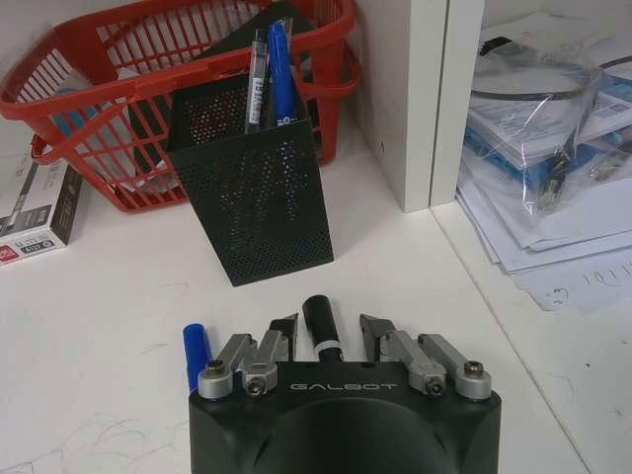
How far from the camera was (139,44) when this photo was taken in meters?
0.373

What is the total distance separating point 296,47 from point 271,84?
0.033 metres

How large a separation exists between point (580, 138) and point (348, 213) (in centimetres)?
16.4

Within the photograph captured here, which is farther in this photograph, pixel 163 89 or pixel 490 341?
pixel 163 89

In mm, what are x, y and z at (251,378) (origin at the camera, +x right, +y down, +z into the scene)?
(-19, 43, 120)

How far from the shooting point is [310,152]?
19.8cm

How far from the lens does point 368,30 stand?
26.0cm

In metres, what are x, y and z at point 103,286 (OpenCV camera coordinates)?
(-0.153, 0.035, 0.282)

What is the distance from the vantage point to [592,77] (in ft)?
0.979

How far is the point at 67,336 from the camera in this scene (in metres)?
0.257

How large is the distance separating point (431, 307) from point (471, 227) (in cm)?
7.2

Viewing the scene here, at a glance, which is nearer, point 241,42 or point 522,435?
point 522,435

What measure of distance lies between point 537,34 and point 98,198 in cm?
45.8

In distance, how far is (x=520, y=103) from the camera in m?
0.256

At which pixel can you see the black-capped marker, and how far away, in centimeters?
(320, 324), 21.5 centimeters

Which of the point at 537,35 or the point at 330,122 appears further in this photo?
the point at 537,35

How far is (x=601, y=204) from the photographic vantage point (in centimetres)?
24.6

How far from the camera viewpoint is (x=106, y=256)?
304 millimetres
